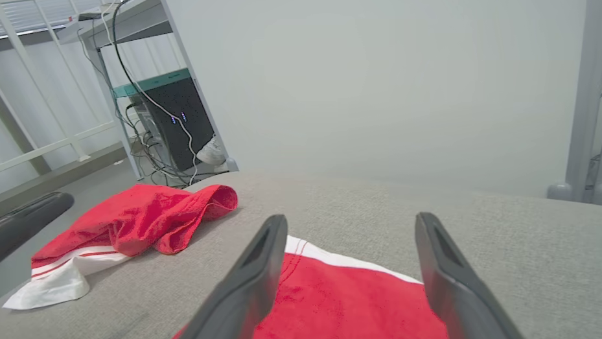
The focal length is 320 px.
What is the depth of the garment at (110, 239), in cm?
37.2
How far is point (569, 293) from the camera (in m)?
0.222
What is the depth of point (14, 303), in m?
0.351
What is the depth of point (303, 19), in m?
0.690
